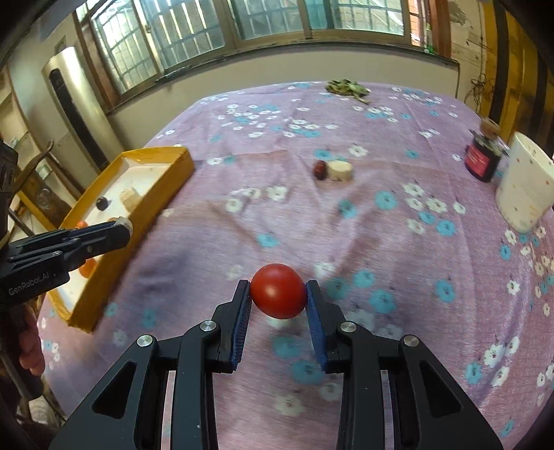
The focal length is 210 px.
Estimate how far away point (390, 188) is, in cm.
21.4
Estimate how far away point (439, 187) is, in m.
0.202
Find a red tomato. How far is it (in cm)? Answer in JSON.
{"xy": [277, 289], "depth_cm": 10.3}
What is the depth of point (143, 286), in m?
0.199
